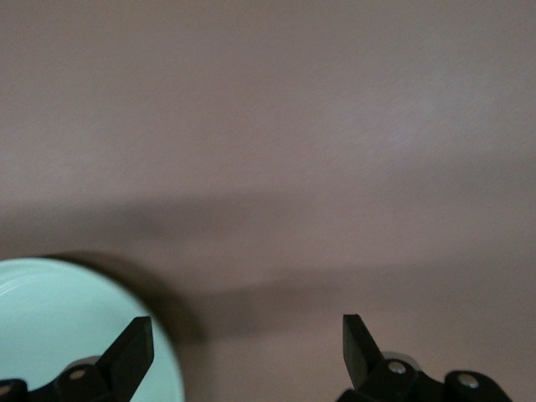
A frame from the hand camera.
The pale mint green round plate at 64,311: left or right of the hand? Left
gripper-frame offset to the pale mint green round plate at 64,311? Left: 0.142 m, down: 0.030 m, forward: 0.073 m
